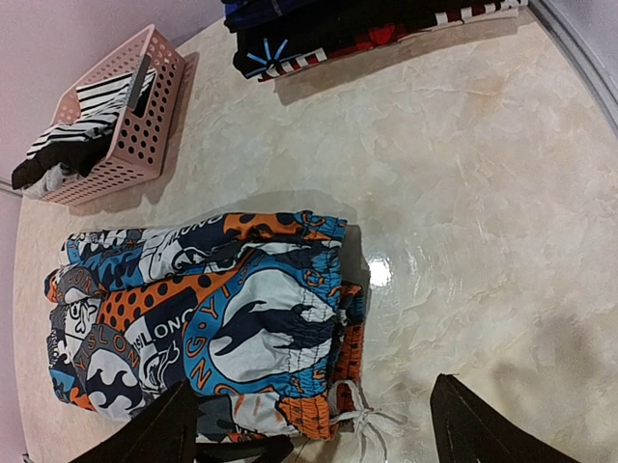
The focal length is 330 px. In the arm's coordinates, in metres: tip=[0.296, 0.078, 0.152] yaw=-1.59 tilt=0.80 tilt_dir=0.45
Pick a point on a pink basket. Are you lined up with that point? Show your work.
Pink basket: at (131, 163)
Going straight down, the gripper lands at: (399, 350)
Offset right in the picture ≈ -0.262 m
Offset up in the picture ≈ 0.190 m
Picture right, in the arm's axes = (cos(yaw), sin(yaw)) = (cos(-1.59), sin(-1.59)) = (-0.019, -1.000)
Picture up, in the arm's axes = (-sin(yaw), cos(yaw)) = (1.000, -0.019)
Move = offset right × picture right + offset up × picture up = -0.262 × (-0.019, -1.000) + 0.190 × (1.000, -0.019) = (0.195, 0.258) m
Target = tip + move = (0.296, 0.078) + (0.195, 0.258) = (0.491, 0.336) m
Length of the move = √(0.195² + 0.258²) = 0.323 m
Lined up (within 0.02 m)? 0.323 ≥ 0.02, so no
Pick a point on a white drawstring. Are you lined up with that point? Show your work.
White drawstring: at (368, 422)
Going straight down, the gripper lands at: (399, 350)
Offset right in the picture ≈ -0.024 m
Offset up in the picture ≈ -0.055 m
Picture right, in the arm's axes = (cos(yaw), sin(yaw)) = (cos(-1.59), sin(-1.59)) = (-0.019, -1.000)
Picture up, in the arm's axes = (-sin(yaw), cos(yaw)) = (1.000, -0.019)
Move = offset right × picture right + offset up × picture up = -0.024 × (-0.019, -1.000) + (-0.055) × (1.000, -0.019) = (-0.055, 0.025) m
Target = tip + move = (0.296, 0.078) + (-0.055, 0.025) = (0.241, 0.103) m
Length of the move = √((-0.055)² + 0.025²) = 0.060 m
Lined up (within 0.02 m)? 0.060 ≥ 0.02, so no
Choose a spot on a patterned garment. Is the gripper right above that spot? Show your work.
Patterned garment: at (233, 304)
Going straight down, the gripper lands at: (399, 350)
Offset right in the picture ≈ -0.116 m
Offset up in the picture ≈ 0.038 m
Picture right, in the arm's axes = (cos(yaw), sin(yaw)) = (cos(-1.59), sin(-1.59)) = (-0.019, -1.000)
Picture up, in the arm's axes = (-sin(yaw), cos(yaw)) = (1.000, -0.019)
Move = offset right × picture right + offset up × picture up = -0.116 × (-0.019, -1.000) + 0.038 × (1.000, -0.019) = (0.040, 0.115) m
Target = tip + move = (0.296, 0.078) + (0.040, 0.115) = (0.336, 0.193) m
Length of the move = √(0.040² + 0.115²) = 0.122 m
Lined up (within 0.02 m)? 0.122 ≥ 0.02, so no
